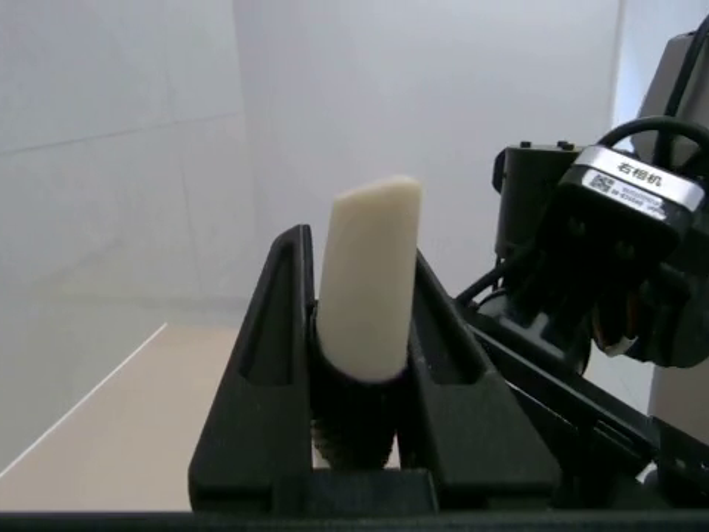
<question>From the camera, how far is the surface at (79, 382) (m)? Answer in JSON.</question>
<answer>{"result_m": 0.635}</answer>
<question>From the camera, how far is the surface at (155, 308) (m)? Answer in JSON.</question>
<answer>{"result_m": 0.810}</answer>
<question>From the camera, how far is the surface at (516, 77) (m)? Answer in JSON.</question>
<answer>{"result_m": 1.073}</answer>
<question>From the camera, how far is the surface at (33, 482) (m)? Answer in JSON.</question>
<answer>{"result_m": 0.517}</answer>
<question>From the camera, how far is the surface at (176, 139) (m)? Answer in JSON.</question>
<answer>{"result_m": 0.833}</answer>
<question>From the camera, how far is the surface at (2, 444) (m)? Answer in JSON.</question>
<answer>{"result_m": 0.519}</answer>
